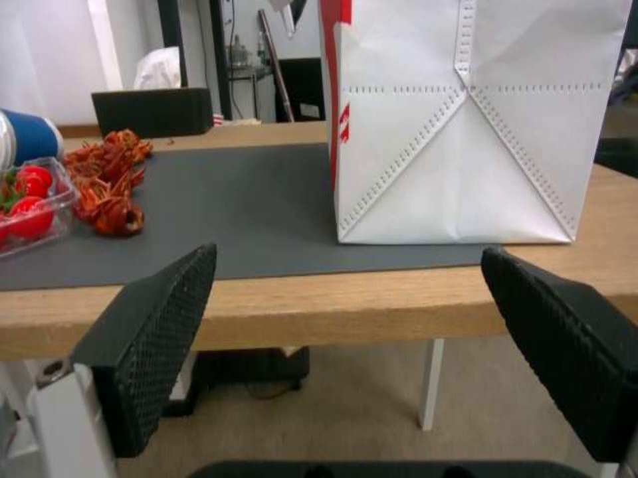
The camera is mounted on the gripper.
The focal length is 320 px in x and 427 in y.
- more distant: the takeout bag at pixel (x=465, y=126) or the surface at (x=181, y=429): the surface at (x=181, y=429)
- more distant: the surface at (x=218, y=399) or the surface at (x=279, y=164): the surface at (x=218, y=399)
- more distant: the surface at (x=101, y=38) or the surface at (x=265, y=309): the surface at (x=101, y=38)
